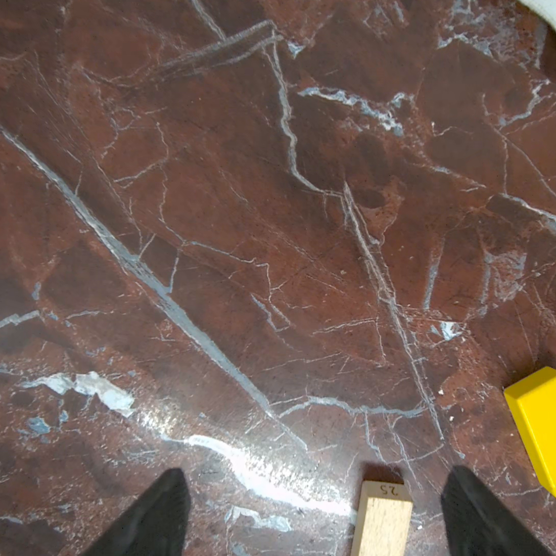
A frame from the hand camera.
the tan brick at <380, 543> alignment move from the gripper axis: 34 mm right / 105 mm down.
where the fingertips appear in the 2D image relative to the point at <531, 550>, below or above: Above.
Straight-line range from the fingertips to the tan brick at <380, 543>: 118 mm.
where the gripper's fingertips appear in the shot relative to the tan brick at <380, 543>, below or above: Above.
